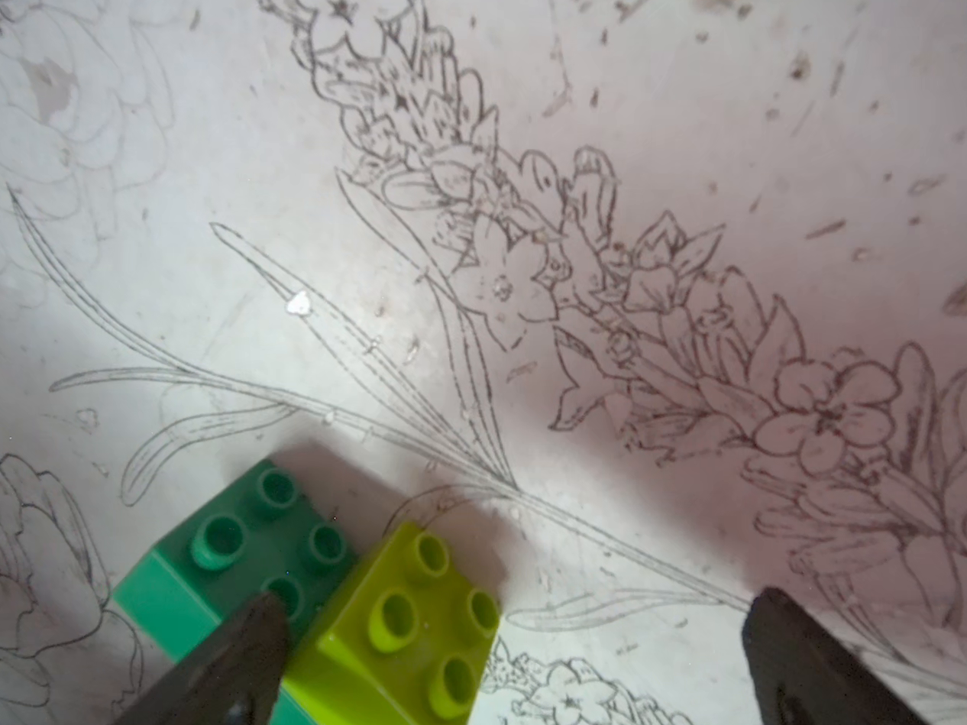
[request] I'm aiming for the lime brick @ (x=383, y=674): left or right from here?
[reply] Left
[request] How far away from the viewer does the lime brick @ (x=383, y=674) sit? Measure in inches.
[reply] 3.6 inches
